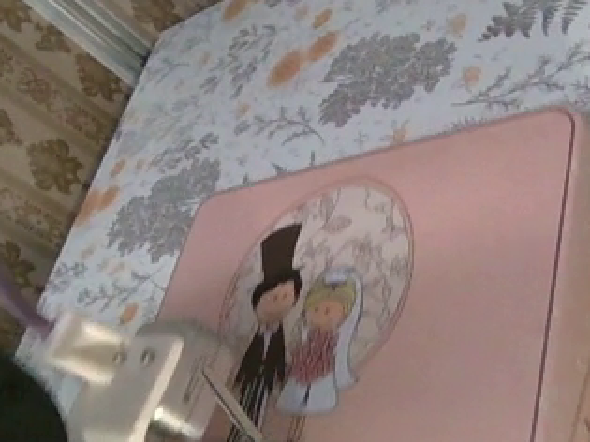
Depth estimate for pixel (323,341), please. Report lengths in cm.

approximately 31.8cm

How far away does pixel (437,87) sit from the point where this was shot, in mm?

approximately 498mm

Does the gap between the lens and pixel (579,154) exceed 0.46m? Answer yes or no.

no

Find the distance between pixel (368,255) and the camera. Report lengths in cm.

approximately 32.8cm

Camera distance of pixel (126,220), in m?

approximately 0.709m

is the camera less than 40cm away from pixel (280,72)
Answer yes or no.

no

